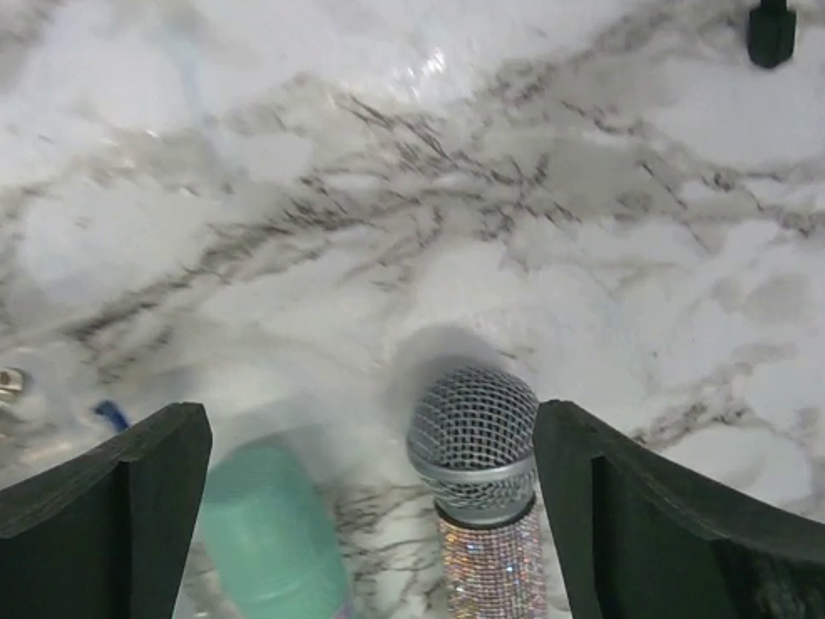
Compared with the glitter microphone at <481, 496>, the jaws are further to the left in the image.
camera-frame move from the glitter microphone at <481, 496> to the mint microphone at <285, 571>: 2.6 in to the left, 1.0 in down and 0.0 in forward
